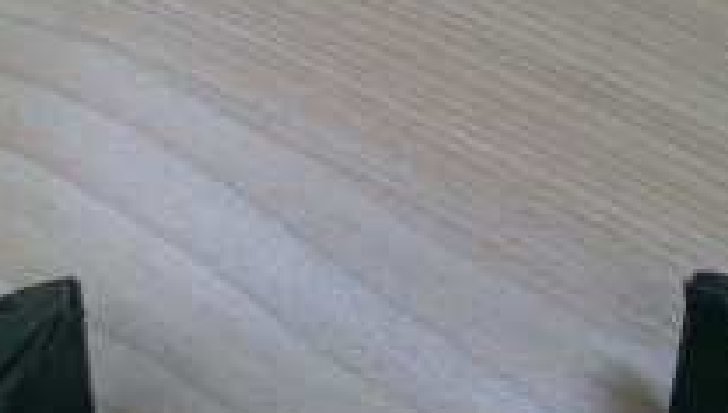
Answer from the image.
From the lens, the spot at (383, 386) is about 0.105 m away.
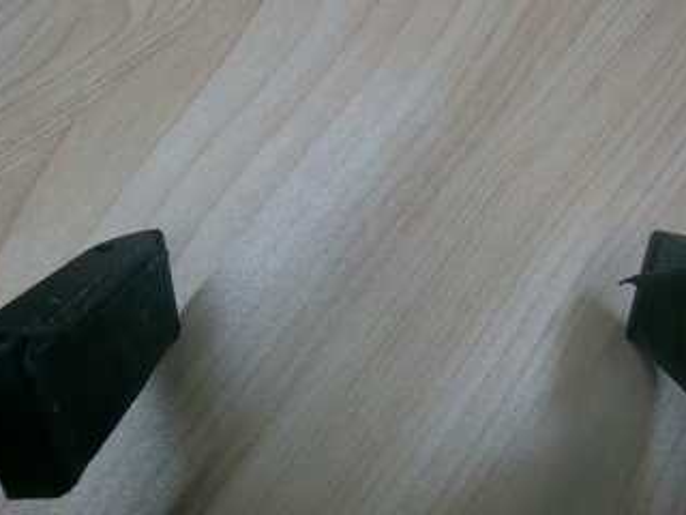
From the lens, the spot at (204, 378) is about 0.093 m away.
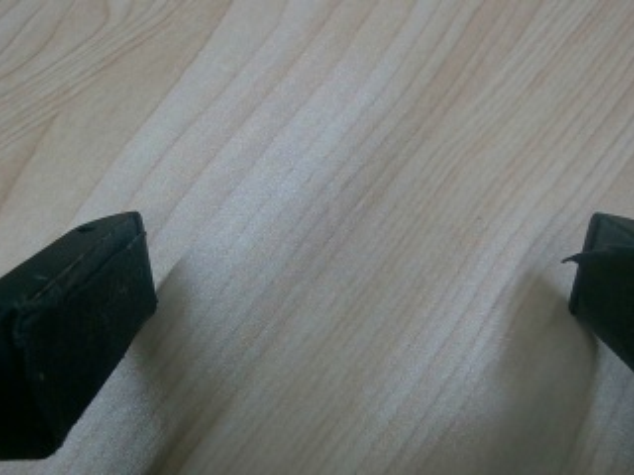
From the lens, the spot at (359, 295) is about 0.096 m away.
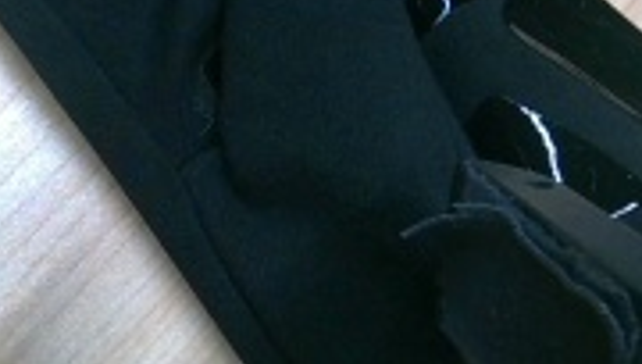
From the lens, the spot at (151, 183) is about 0.124 m away.
